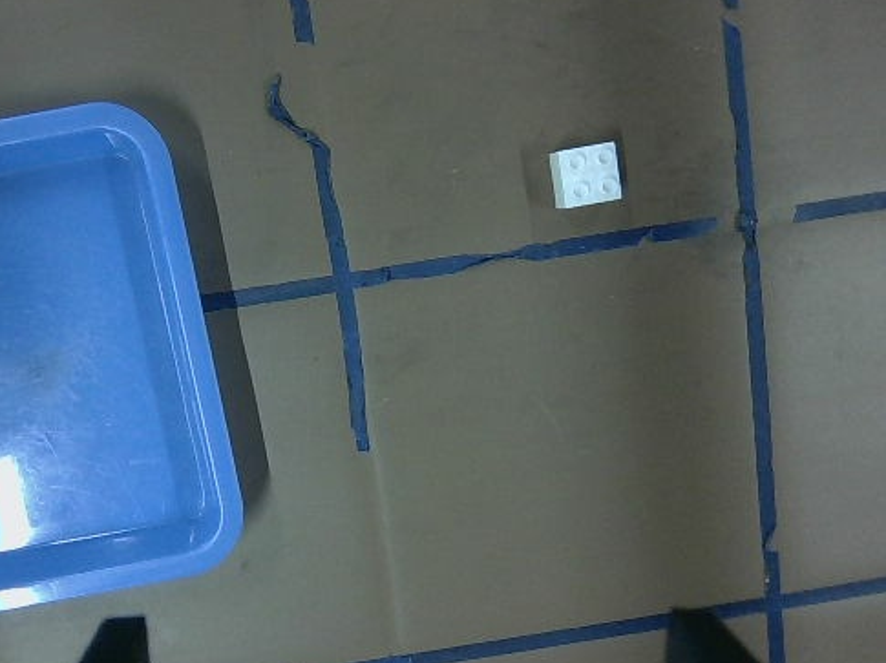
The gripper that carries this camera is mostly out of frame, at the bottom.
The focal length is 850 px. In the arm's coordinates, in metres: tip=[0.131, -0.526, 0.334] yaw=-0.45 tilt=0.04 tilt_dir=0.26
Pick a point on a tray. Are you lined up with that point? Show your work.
Tray: at (223, 492)
Spot straight below the gripper: (343, 377)
Offset right in the picture ≈ -0.068 m
Offset up in the picture ≈ -0.059 m
Picture right, in the arm's axes = (cos(yaw), sin(yaw)) = (cos(-0.45), sin(-0.45)) = (0.900, -0.435)
Picture up, in the arm's axes = (-sin(yaw), cos(yaw)) = (0.435, 0.900)
Move = offset right × picture right + offset up × picture up = -0.068 × (0.900, -0.435) + (-0.059) × (0.435, 0.900) = (-0.087, -0.024) m
New position = tip + move = (0.131, -0.526) + (-0.087, -0.024) = (0.044, -0.550) m
Distance to move = √((-0.087)² + (-0.024)²) = 0.090 m
Lined up (within 0.02 m)? 0.090 ≥ 0.02, so no
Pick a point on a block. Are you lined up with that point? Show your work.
Block: at (587, 172)
Spot straight below the gripper: (343, 377)
Offset right in the picture ≈ 0.134 m
Offset up in the picture ≈ 0.114 m
Picture right, in the arm's axes = (cos(yaw), sin(yaw)) = (cos(-0.45), sin(-0.45)) = (0.900, -0.435)
Picture up, in the arm's axes = (-sin(yaw), cos(yaw)) = (0.435, 0.900)
Move = offset right × picture right + offset up × picture up = 0.134 × (0.900, -0.435) + 0.114 × (0.435, 0.900) = (0.170, 0.044) m
New position = tip + move = (0.131, -0.526) + (0.170, 0.044) = (0.301, -0.482) m
Distance to move = √(0.170² + 0.044²) = 0.176 m
Lined up (within 0.02 m)? 0.176 ≥ 0.02, so no
